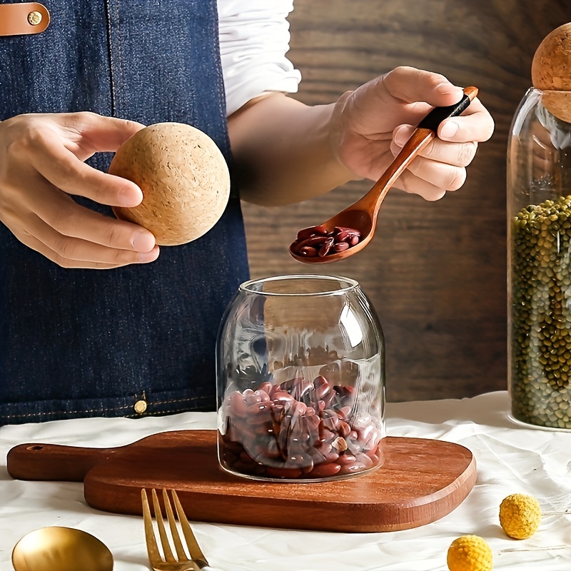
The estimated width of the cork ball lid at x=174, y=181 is 7 cm.
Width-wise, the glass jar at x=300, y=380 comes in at 10 cm.
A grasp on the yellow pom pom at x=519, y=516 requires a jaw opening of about 2 cm.
